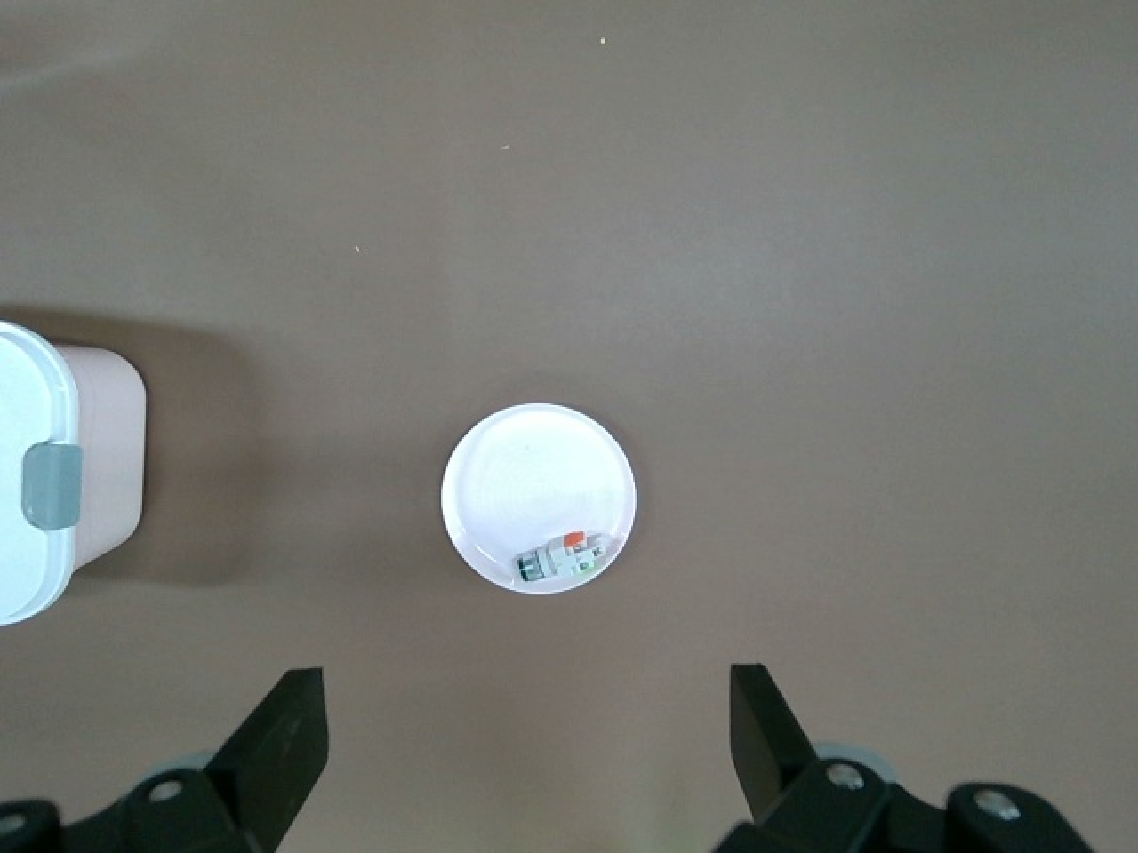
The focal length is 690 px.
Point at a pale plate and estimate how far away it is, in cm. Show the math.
Position in the image: (516, 471)
Endpoints: (441, 499), (635, 499)
Apparent span = 635 − 441 = 194 px
Actual span ≈ 18.5 cm
Distance = focal length × actual span / apparent span = 690 × 18.5 / 194 = 65.8 cm
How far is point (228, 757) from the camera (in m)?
0.115
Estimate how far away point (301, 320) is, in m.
0.656
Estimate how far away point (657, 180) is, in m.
0.636
